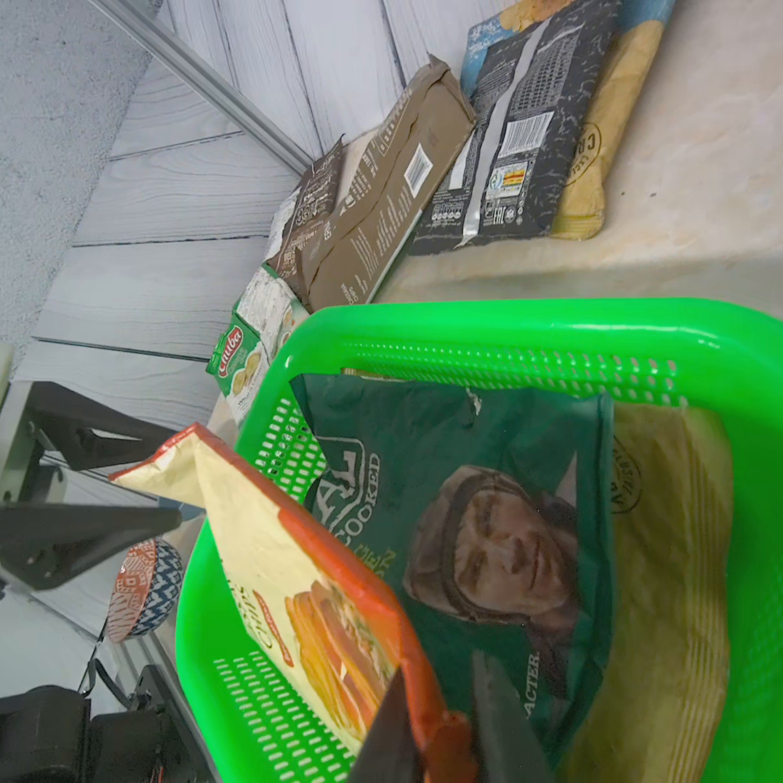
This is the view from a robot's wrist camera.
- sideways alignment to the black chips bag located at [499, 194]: right by 3.5 centimetres
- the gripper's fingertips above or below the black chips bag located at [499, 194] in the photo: below
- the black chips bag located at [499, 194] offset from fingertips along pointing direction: 30.6 centimetres
